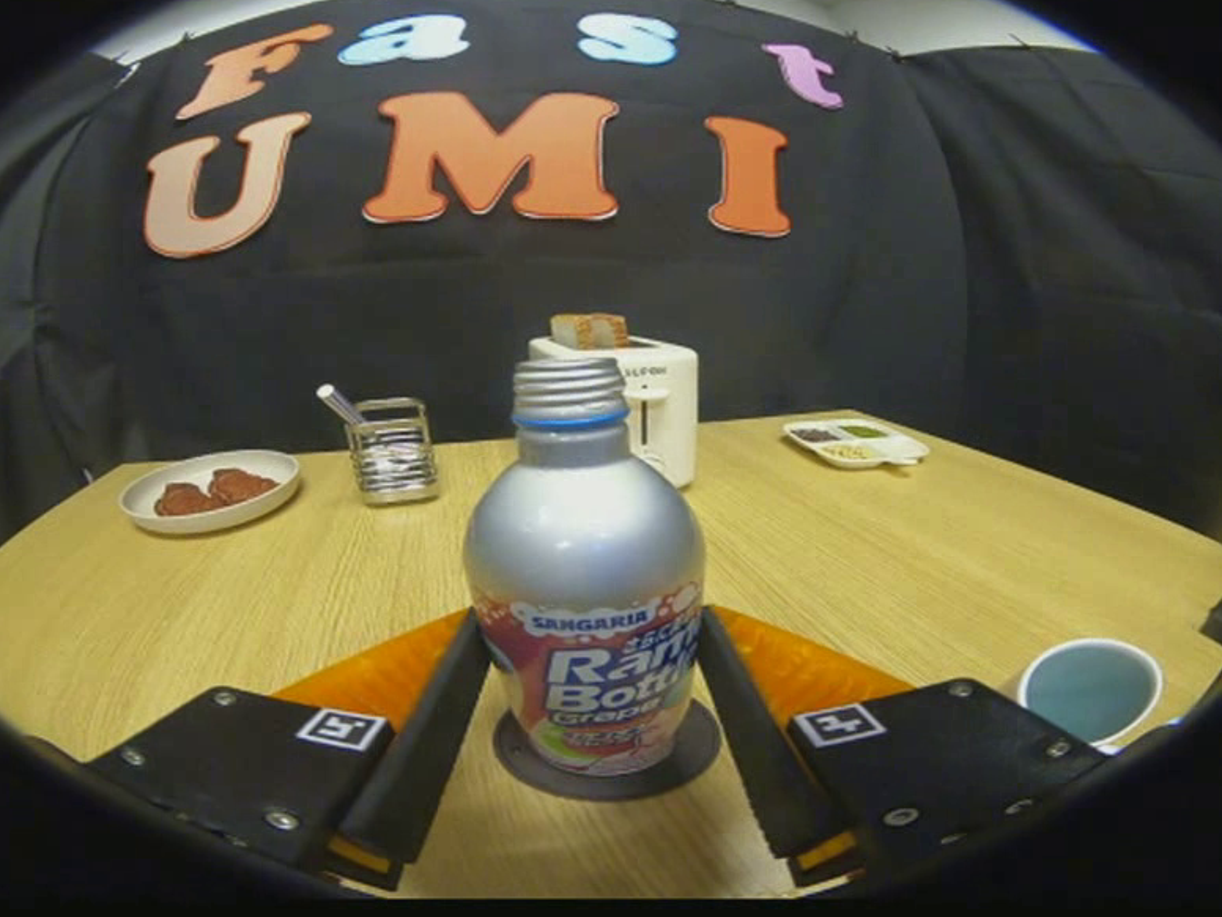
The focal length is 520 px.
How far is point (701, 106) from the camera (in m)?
0.584
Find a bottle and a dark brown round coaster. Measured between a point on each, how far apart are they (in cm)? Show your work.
Bottle: at (581, 533), depth ≈ 10.7 cm
Dark brown round coaster: at (588, 785), depth ≈ 15.0 cm
Offset in the image plane ≈ 12.4 cm
Depth offset = 15.0 − 10.7 = 4.3 cm
Total distance = √(offset in the image plane² + depth offset²) = √(12.4² + 4.3²) = 13.1 cm
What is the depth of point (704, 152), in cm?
61.0
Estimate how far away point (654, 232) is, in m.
0.642
